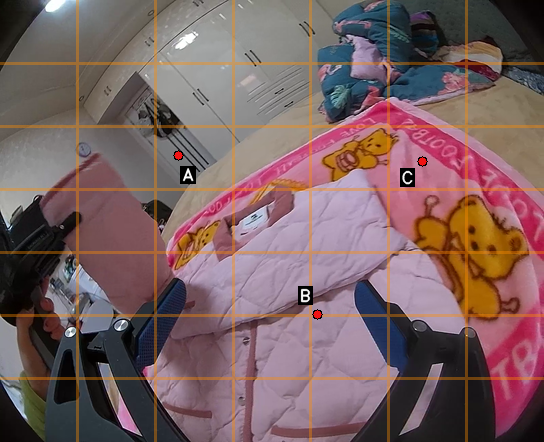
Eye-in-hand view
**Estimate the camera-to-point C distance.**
About 325 millimeters.

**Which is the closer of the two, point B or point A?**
Point B.

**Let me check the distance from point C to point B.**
About 353 millimeters.

